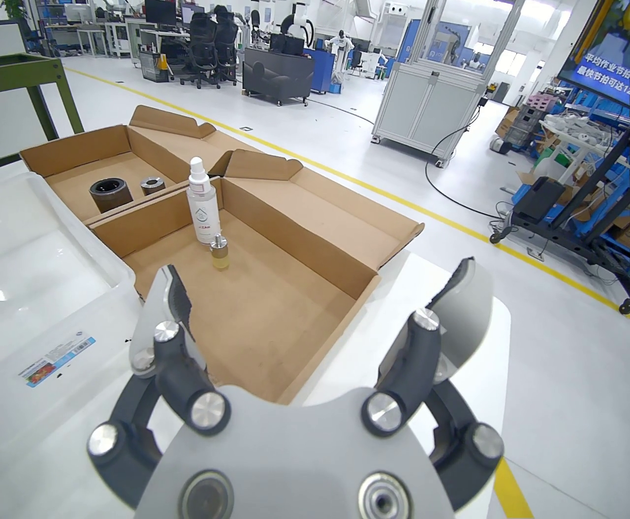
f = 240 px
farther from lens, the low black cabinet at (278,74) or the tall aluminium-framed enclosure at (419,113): the low black cabinet
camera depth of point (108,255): 0.8 feet
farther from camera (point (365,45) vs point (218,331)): point (365,45)
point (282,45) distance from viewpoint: 10.1 feet
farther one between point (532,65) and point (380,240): point (532,65)
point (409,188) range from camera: 6.9 feet
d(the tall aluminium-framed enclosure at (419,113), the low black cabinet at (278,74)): 6.4 feet
